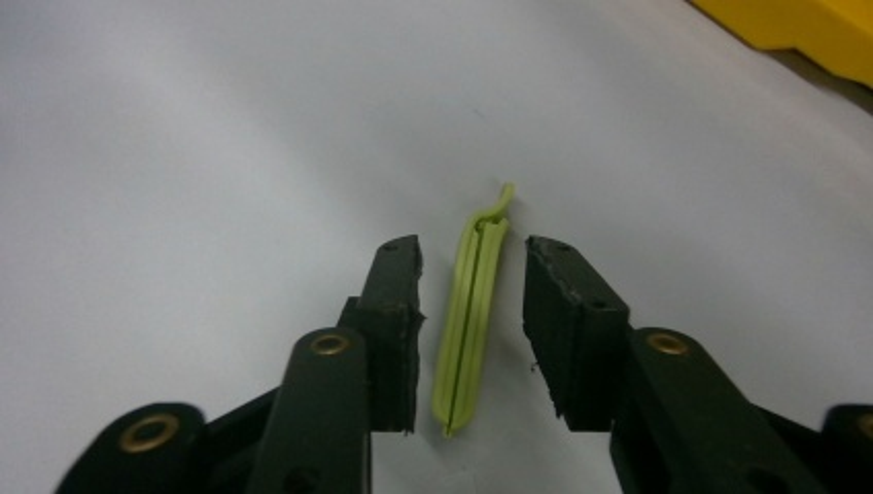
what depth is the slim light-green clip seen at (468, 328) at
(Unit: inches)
approximately 4.5in

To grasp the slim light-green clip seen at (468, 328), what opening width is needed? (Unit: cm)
approximately 1.0cm

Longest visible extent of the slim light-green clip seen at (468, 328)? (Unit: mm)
approximately 62mm

